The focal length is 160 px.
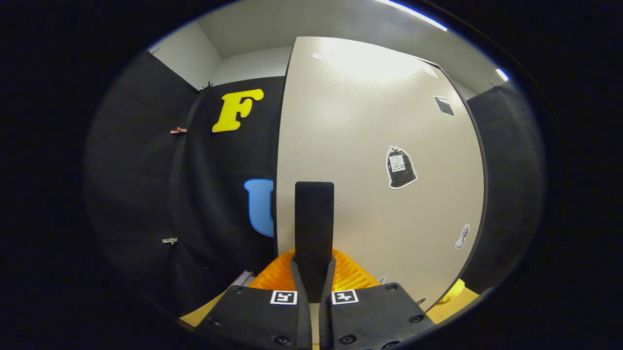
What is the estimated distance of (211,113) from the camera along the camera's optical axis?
68.9 centimetres

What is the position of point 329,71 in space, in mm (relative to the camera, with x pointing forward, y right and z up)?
(189, 26, 189)

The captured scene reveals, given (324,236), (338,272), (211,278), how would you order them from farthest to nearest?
(211,278) → (324,236) → (338,272)

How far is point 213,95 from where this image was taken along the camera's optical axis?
0.700 meters

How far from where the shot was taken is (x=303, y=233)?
119mm

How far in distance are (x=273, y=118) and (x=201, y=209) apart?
62.8 cm

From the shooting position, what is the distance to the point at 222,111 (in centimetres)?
68.8

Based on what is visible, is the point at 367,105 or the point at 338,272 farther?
the point at 367,105

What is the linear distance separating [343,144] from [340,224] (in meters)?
0.102

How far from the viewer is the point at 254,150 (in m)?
0.675

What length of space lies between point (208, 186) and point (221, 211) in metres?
0.155

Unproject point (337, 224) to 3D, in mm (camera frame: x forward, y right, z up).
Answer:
(162, 27, -56)

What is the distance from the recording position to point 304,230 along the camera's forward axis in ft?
0.391

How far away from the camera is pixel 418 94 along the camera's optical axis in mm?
174

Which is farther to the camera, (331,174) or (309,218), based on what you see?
(331,174)

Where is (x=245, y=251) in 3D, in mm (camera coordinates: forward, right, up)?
(639, -332, -405)

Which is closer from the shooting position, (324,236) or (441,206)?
(324,236)

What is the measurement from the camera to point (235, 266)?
2.026ft

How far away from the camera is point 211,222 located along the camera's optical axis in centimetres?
63.1

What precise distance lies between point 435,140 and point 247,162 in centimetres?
69.5

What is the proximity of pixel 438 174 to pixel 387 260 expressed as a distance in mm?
143

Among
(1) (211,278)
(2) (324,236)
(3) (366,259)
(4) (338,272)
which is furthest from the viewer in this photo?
(1) (211,278)

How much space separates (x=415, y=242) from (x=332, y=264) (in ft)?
0.416
